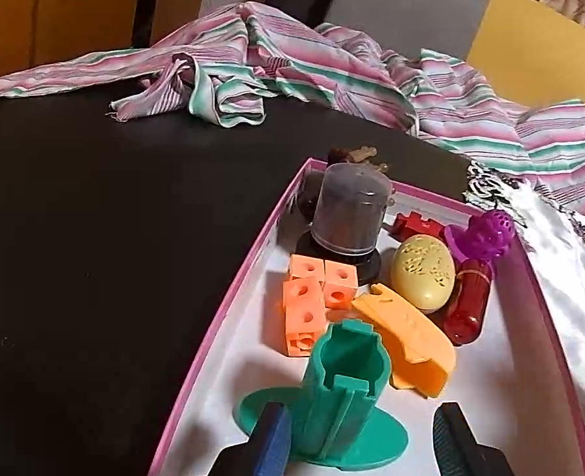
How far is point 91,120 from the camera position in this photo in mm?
401

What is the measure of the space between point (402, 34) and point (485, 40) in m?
0.213

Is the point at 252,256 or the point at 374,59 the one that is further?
the point at 374,59

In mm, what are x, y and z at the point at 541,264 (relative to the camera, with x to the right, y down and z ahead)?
(232, 18, 324)

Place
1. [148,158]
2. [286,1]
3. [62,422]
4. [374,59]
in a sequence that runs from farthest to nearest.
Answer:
[286,1] > [374,59] > [148,158] > [62,422]

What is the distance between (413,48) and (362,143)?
63.3 cm

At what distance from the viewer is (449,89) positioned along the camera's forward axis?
77.9 cm

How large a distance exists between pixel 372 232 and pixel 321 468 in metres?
0.143

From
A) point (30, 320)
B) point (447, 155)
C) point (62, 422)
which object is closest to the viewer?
point (62, 422)

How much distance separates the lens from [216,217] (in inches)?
11.61

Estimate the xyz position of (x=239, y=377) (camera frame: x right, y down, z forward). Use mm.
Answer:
(-27, 66, 186)

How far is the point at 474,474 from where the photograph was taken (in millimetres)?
70

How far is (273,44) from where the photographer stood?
0.622 metres

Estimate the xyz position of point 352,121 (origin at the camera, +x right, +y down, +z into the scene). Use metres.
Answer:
(0.075, -0.157, 0.520)

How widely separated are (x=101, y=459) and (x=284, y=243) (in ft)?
0.591

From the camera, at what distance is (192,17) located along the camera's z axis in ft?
4.072

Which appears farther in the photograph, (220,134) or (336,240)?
(220,134)

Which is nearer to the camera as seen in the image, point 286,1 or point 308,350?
point 308,350

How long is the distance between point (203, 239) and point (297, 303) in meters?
0.096

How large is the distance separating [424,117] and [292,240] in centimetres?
51.0

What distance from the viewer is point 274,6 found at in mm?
1045

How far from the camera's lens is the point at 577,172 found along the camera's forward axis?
66.8 centimetres

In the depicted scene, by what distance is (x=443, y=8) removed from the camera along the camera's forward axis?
34.01 inches
